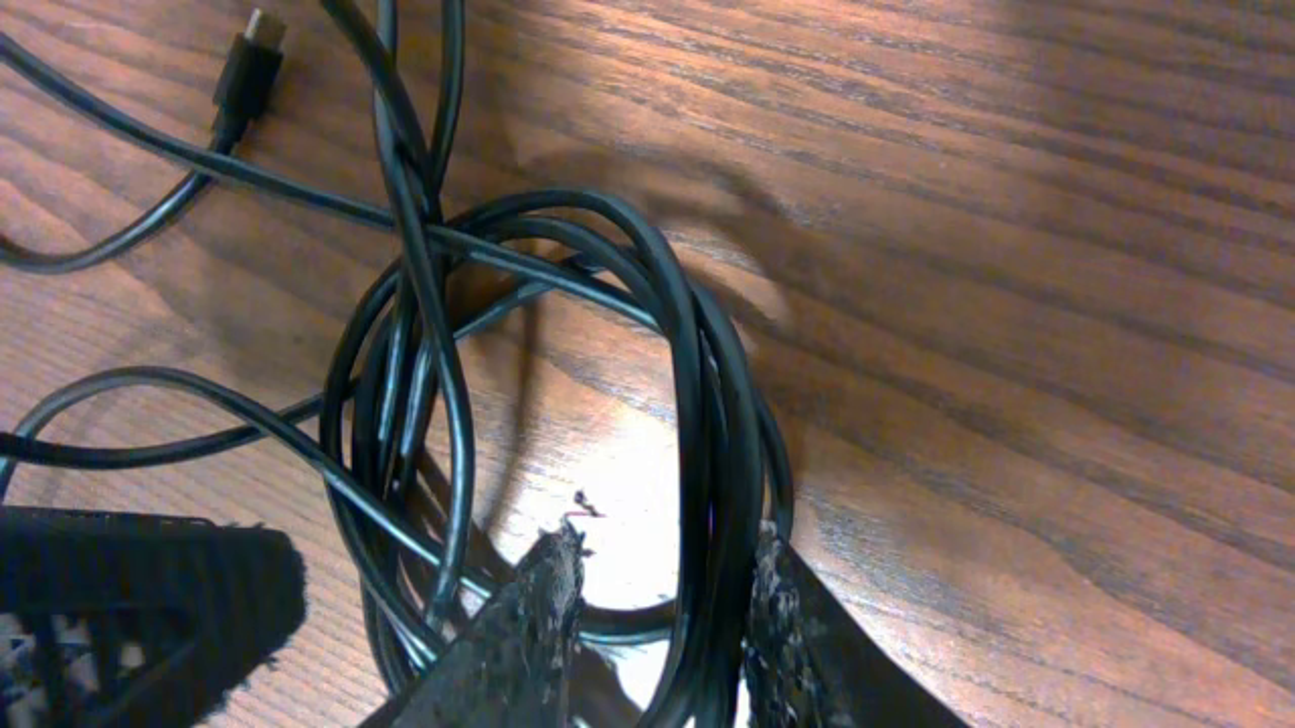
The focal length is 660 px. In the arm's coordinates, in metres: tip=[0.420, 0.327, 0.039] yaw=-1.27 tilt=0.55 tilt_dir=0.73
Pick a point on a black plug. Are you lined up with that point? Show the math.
Black plug: pixel (245, 83)
Spot straight below the gripper: (693, 541)
Error right in the picture ≈ -0.109 m
Error up in the picture ≈ 0.106 m
Picture right, in the arm's axes = (cos(yaw), sin(yaw)) = (cos(-1.27), sin(-1.27)) = (0.296, -0.955)
Picture up, in the arm's axes = (-sin(yaw), cos(yaw)) = (0.955, 0.296)
Move = error right × picture right + error up × picture up = -0.109 × (0.296, -0.955) + 0.106 × (0.955, 0.296) = (0.069, 0.135) m
Goal = tip + move = (0.420, 0.327) + (0.069, 0.135) = (0.489, 0.462) m
Length of the move = √(0.069² + 0.135²) = 0.152 m
Lined up (within 0.02 m)? 0.152 ≥ 0.02, so no
